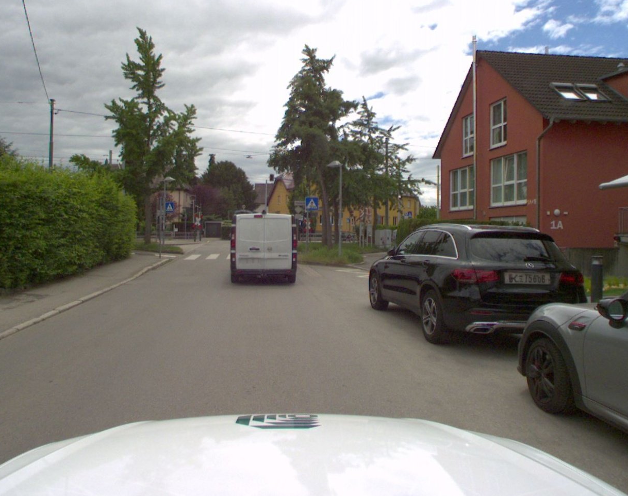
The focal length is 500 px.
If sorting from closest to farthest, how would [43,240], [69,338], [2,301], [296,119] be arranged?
[69,338] < [2,301] < [43,240] < [296,119]

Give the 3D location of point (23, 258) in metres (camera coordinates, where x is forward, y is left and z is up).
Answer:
(11.15, 6.82, -0.24)

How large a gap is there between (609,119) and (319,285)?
14.5 m

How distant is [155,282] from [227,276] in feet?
7.40

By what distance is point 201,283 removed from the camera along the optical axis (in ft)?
44.4

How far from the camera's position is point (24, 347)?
6.45 meters

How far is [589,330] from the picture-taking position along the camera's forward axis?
3994 mm

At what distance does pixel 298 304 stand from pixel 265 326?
239 centimetres

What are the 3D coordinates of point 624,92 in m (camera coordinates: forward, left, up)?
(21.99, -12.90, 6.50)

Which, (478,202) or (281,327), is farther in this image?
(478,202)

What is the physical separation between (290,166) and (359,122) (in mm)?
18915

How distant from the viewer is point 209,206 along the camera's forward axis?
7648cm

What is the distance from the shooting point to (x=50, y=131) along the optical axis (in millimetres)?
27112

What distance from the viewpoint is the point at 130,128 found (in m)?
29.1

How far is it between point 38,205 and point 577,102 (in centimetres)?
2014

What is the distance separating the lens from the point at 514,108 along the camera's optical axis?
22.3 m

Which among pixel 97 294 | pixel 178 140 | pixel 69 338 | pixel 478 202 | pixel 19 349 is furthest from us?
pixel 178 140

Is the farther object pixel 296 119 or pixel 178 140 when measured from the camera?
pixel 178 140

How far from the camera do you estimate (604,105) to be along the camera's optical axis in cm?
2090

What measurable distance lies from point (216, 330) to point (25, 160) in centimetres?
919

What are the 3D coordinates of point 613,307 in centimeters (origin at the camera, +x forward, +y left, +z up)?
(383, -212, -41)

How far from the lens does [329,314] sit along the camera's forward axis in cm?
893

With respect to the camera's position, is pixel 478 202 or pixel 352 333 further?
pixel 478 202
